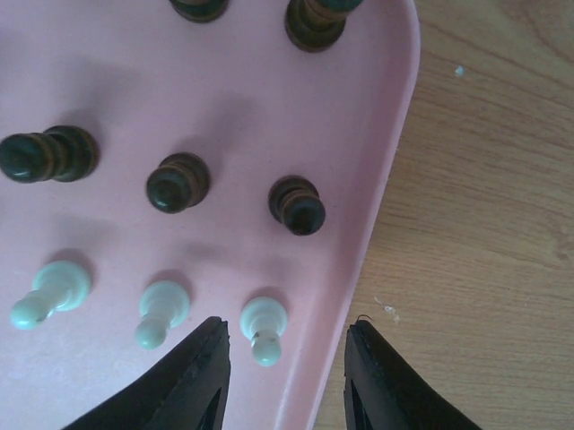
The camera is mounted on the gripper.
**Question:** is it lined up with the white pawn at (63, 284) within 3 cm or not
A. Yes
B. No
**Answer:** B

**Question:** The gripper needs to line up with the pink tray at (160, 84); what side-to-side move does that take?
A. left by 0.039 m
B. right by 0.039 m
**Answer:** A

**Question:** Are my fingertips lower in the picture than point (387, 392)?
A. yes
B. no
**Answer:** B

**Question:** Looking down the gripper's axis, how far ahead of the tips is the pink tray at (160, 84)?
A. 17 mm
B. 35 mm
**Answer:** B

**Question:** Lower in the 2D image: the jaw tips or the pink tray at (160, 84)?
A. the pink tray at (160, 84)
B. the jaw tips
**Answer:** B

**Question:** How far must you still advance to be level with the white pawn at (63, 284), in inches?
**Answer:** 0.4 in

